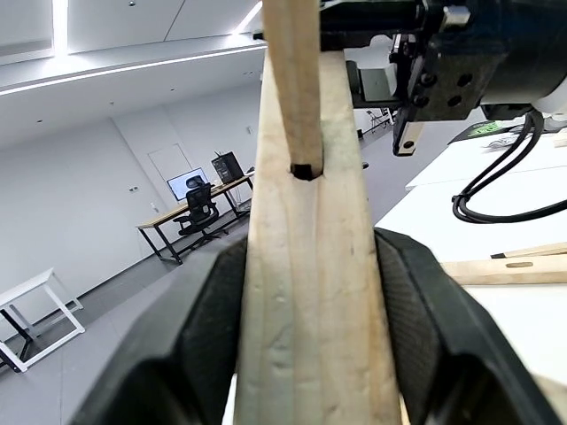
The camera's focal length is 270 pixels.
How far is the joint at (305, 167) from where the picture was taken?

8.8 centimeters

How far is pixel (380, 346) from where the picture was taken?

6.9 centimeters

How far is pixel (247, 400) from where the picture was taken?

6.6 centimeters

